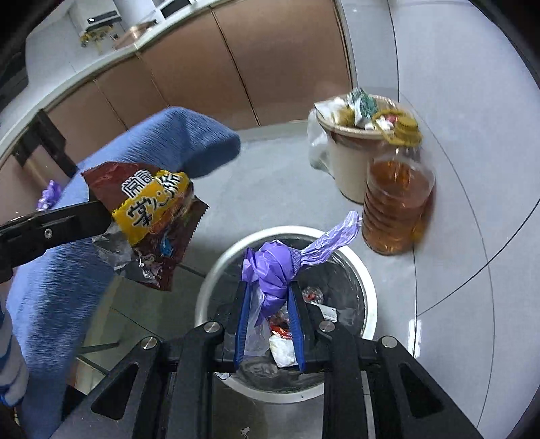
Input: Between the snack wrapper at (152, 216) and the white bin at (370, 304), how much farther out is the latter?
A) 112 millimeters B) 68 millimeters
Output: A) 112 millimeters
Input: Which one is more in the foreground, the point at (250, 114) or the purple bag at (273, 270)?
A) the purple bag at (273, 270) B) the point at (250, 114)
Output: A) the purple bag at (273, 270)
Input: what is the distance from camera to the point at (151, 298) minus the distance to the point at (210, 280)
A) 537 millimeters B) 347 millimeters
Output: B) 347 millimeters
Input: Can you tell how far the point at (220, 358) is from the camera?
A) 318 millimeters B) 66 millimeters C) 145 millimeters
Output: B) 66 millimeters
